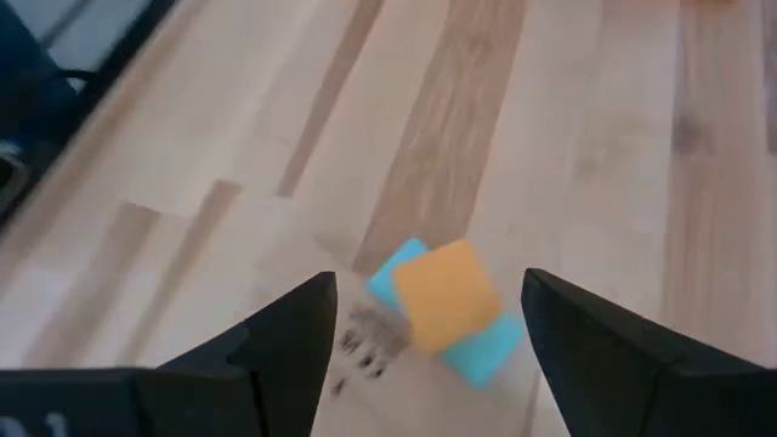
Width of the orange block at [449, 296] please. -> Roughly 3.0 centimeters.
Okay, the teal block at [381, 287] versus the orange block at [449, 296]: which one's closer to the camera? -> The orange block.
